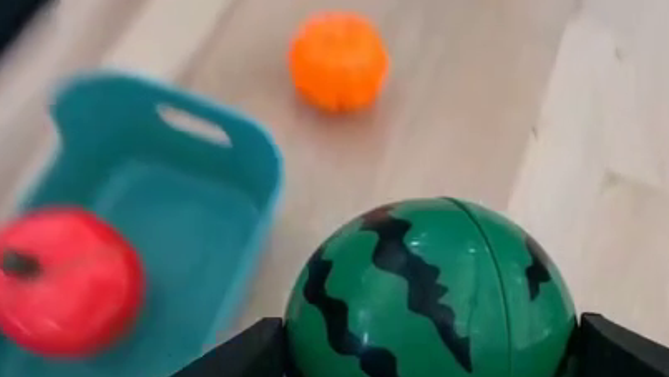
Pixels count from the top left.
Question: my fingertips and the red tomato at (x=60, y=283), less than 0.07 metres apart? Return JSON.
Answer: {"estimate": false}

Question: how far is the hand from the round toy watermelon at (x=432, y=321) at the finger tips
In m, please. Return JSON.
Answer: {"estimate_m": 0.023}

